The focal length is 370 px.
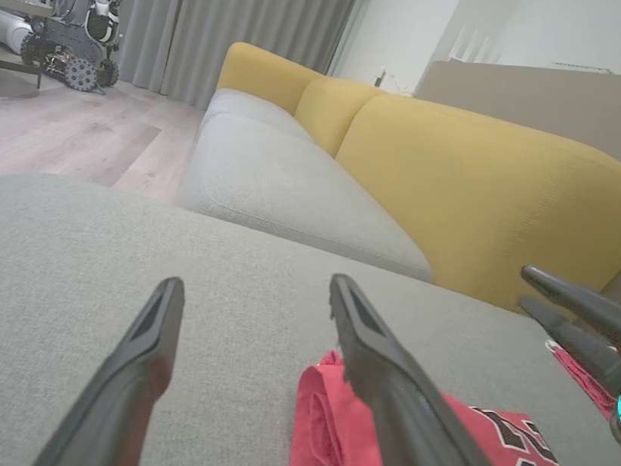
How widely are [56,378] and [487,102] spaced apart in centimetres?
160.8

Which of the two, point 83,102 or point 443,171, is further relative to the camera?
point 83,102

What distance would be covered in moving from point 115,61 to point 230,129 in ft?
7.664

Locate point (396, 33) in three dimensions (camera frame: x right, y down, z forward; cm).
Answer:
(51.0, -120.8, 240.8)

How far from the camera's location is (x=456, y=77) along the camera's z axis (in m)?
1.720

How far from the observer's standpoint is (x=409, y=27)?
2254 mm

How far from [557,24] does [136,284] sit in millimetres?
1975

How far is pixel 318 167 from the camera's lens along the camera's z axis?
1.189 m

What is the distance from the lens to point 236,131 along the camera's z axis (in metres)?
1.210

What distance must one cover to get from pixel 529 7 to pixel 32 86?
260.6 centimetres

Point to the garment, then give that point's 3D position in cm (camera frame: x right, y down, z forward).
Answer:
(322, 421), at (0.8, 11.9, 23.1)

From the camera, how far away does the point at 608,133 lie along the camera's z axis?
1.017 meters

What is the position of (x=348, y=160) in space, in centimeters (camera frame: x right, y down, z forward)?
(15.5, -30.5, 163.9)

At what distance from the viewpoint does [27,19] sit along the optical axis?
2427 mm

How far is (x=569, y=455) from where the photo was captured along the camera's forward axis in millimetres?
352

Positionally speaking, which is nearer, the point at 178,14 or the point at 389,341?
the point at 389,341

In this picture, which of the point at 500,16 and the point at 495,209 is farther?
the point at 500,16

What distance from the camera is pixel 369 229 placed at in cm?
83.5
